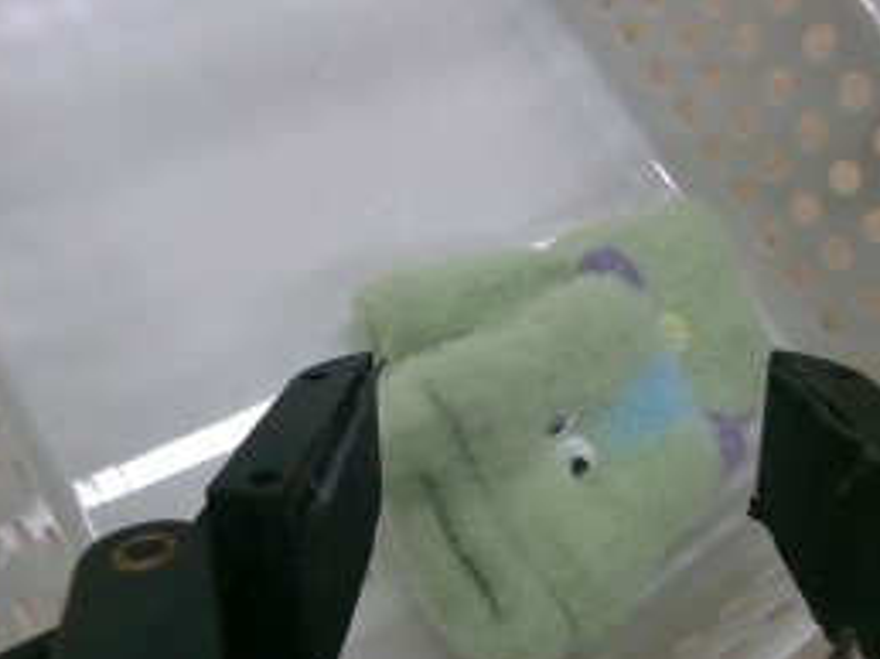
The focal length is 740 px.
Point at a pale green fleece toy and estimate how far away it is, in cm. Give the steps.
Location: (544, 438)
Opposite edges: (529, 252), (624, 619)
Apparent span = √((624 − 529)² + (619 − 252)²) = 379 px
True span ≈ 8.2 cm
Depth = focal length × true span ÷ apparent span = 740 × 8.2 ÷ 379 = 16.0 cm
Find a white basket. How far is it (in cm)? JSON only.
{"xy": [830, 131], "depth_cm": 18.9}
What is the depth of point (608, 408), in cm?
15.7
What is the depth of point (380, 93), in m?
0.22
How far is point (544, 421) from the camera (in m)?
0.15
